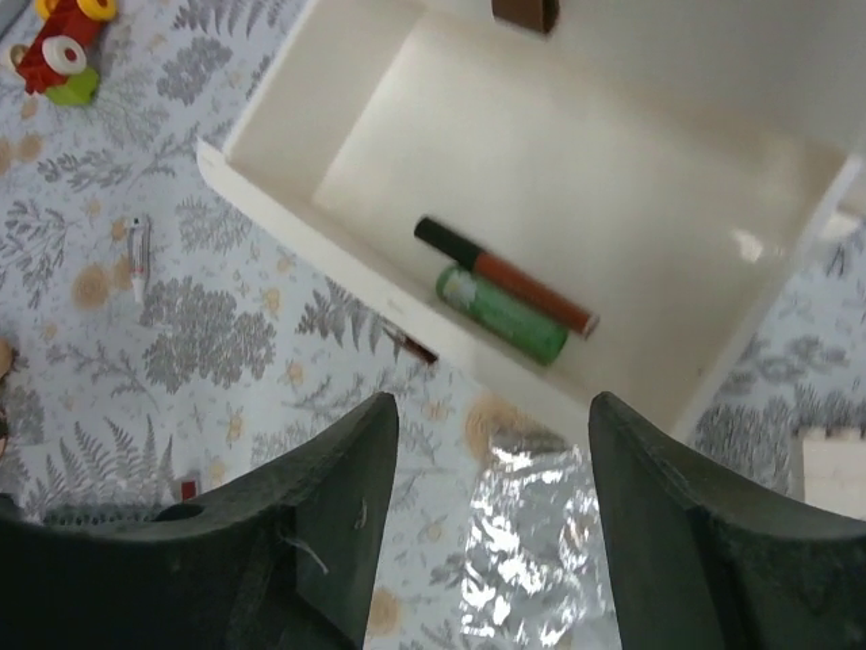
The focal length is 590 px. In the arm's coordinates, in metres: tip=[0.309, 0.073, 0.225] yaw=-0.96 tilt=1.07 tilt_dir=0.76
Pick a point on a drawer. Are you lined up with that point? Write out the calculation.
Drawer: at (655, 203)
Going straight down, the gripper lands at: (546, 413)
Error right in the image ≈ 0.043 m
Error up in the image ≈ 0.100 m
Image right, in the arm's axes = (cos(yaw), sin(yaw)) = (cos(-0.96), sin(-0.96)) = (0.574, -0.819)
Image up, in the arm's axes = (-sin(yaw), cos(yaw)) = (0.819, 0.574)
Move = error right × image right + error up × image up = 0.043 × (0.574, -0.819) + 0.100 × (0.819, 0.574) = (0.107, 0.022) m
Goal = tip + move = (0.309, 0.073) + (0.107, 0.022) = (0.416, 0.095) m
Distance to move = √(0.107² + 0.022²) = 0.109 m
Lined up (within 0.02 m)? 0.109 ≥ 0.02, so no
